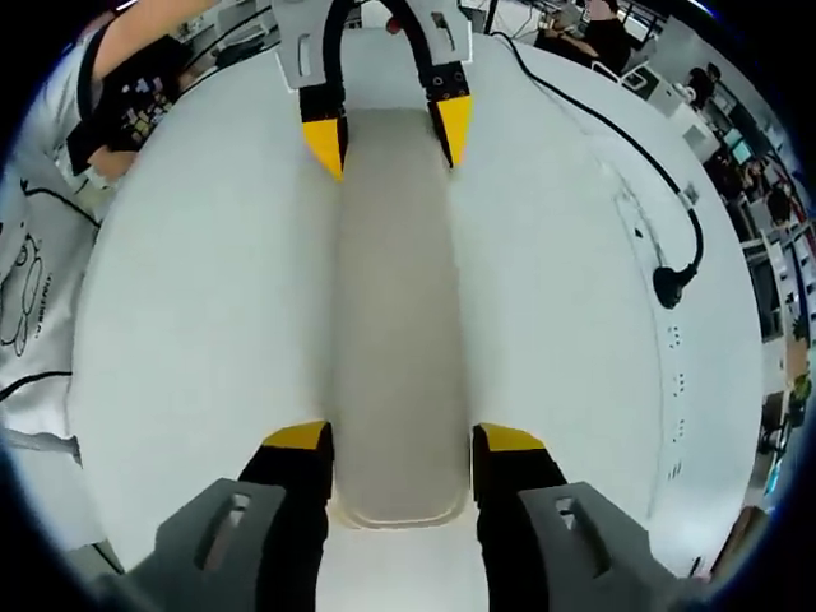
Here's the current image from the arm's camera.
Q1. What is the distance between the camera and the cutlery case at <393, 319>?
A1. Its depth is about 0.105 m.

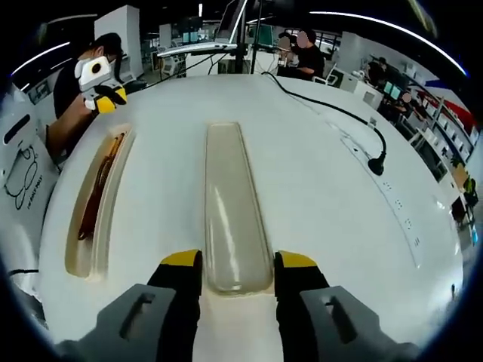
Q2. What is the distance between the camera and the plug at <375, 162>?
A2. Its depth is about 0.211 m.

